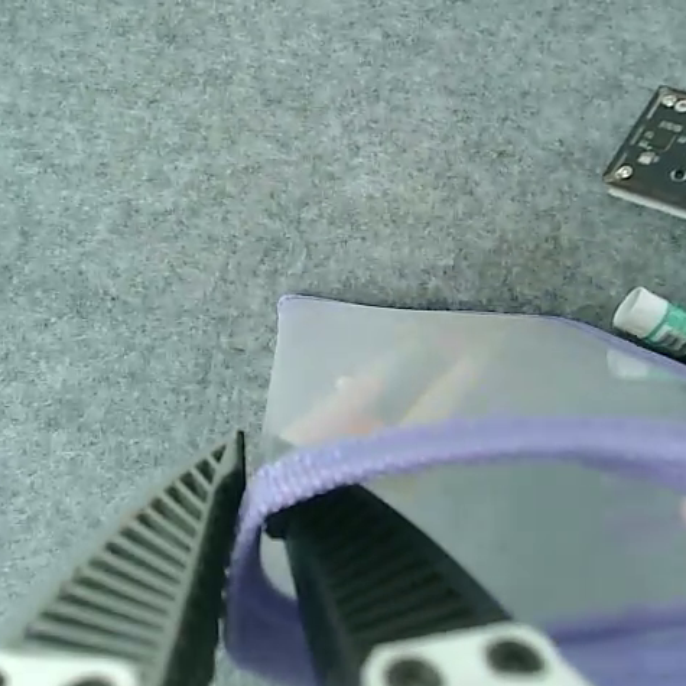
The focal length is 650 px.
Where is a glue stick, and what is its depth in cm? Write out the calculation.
Pixel: (646, 317)
Endpoints: (654, 346), (676, 307)
Apparent size = √((676 - 654)² + (346 - 307)²) = 45 px
Actual size ≈ 1.9 cm
Distance from the camera = focal length × actual size / apparent size = 650 × 1.9 / 45 = 27.4 cm
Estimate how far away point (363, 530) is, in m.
0.10
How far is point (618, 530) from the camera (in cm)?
25.5
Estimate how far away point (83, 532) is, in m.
0.28
